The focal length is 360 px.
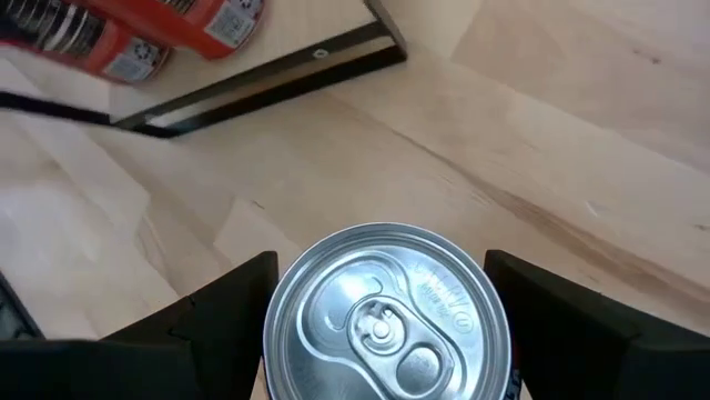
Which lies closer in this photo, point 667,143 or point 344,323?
point 344,323

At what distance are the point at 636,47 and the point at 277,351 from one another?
0.194 metres

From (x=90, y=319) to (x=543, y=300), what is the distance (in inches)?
15.08

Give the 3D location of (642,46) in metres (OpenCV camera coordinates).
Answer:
(0.129, -0.070, 0.160)

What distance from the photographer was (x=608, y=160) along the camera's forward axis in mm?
164

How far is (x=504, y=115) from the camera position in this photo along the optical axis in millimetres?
183

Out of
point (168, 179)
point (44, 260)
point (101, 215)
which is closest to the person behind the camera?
point (168, 179)

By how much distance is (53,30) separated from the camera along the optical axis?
0.166 m

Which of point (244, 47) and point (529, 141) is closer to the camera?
point (529, 141)

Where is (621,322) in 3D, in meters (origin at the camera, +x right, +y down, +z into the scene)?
(0.048, 0.021, 0.063)

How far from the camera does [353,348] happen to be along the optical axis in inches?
3.18

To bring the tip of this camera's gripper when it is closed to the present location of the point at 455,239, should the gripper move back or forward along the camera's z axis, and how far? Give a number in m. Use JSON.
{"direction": "forward", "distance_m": 0.082}

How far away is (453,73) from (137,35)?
16.9cm

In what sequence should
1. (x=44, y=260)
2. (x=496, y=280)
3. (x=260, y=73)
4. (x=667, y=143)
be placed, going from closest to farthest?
(x=496, y=280)
(x=667, y=143)
(x=260, y=73)
(x=44, y=260)

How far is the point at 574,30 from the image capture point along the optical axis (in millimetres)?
171

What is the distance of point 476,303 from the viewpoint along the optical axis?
8.2cm

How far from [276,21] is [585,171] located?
17.3 centimetres

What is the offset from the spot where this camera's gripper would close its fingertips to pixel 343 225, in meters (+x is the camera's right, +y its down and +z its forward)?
(-0.016, -0.005, 0.111)

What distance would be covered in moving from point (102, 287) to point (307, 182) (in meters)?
0.231

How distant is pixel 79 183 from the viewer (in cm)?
34.0

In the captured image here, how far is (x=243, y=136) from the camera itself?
0.256 meters

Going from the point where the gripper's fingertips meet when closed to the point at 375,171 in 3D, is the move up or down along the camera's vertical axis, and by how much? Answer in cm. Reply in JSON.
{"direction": "up", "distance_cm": 3.6}

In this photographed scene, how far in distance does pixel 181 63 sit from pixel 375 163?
0.131 m

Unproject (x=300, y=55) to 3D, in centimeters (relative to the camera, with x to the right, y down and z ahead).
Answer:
(-2.7, -7.6, 18.6)

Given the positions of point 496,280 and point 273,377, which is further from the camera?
point 496,280

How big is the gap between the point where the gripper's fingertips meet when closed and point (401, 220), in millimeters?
97

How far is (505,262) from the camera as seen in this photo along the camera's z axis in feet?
0.313
